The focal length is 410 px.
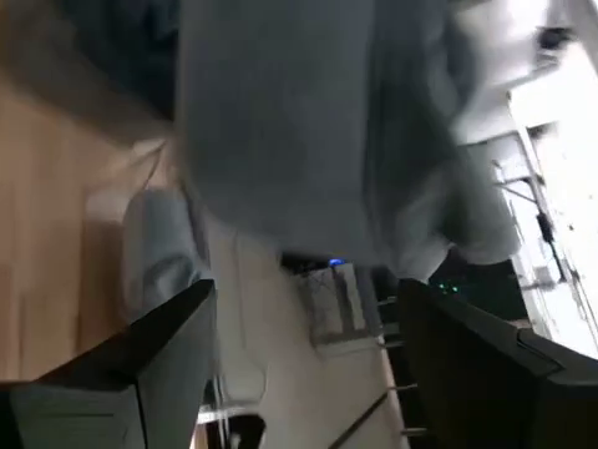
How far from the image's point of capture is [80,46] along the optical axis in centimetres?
35.6

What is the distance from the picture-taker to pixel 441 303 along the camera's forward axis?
3.47 inches

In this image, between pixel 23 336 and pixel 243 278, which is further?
pixel 243 278

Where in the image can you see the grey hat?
(317, 125)

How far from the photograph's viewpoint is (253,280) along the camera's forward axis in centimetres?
255.4

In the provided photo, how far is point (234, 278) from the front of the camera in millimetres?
2347

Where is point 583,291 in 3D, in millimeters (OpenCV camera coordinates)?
(2377, 560, 3490)

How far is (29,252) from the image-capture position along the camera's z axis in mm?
334

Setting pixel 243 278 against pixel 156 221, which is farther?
pixel 243 278

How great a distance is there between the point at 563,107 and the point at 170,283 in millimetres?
4154

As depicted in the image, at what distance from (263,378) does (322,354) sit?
3.462 feet

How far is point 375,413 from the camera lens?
422.5cm

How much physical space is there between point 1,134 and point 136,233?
0.472 ft

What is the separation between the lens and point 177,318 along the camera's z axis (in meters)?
0.08

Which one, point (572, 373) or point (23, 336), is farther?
point (23, 336)

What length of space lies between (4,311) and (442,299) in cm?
34.3

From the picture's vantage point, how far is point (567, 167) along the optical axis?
141.14 inches

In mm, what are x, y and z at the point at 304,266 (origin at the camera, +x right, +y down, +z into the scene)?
(40, 335, 3246)
